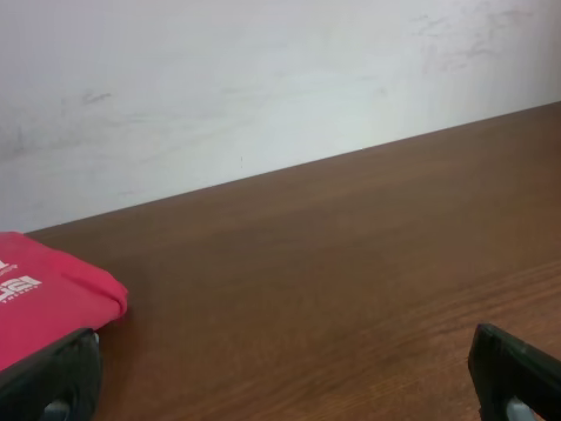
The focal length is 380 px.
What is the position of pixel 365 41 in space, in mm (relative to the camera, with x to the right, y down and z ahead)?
(136, -271, 609)

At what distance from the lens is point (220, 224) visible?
520 mm

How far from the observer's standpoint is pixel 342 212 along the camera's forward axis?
0.51 m

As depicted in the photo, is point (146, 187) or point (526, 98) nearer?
point (146, 187)

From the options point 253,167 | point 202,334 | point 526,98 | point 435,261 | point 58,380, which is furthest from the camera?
point 526,98

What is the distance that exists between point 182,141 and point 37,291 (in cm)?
34.0

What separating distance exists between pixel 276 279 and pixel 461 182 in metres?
0.32

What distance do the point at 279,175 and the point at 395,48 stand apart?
11.29 inches

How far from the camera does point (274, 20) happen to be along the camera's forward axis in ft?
1.82

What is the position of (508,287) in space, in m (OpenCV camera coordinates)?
(0.210, 0.071, 0.345)

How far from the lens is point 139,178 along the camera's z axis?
1.941 feet

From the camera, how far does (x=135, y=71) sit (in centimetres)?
52.7

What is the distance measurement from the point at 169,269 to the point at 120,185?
21.5 centimetres

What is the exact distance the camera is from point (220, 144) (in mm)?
608

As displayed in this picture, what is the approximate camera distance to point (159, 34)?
0.52 m

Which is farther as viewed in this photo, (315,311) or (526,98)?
(526,98)

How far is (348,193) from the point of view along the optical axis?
1.812 feet

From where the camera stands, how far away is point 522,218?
0.44 meters

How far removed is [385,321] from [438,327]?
43mm

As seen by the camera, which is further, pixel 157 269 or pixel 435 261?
pixel 157 269

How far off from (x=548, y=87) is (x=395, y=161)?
0.42 m

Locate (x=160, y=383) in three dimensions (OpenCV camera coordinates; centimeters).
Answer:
(-9.5, 13.8, 30.4)

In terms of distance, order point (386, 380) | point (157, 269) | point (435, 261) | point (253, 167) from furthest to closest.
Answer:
point (253, 167) → point (157, 269) → point (435, 261) → point (386, 380)
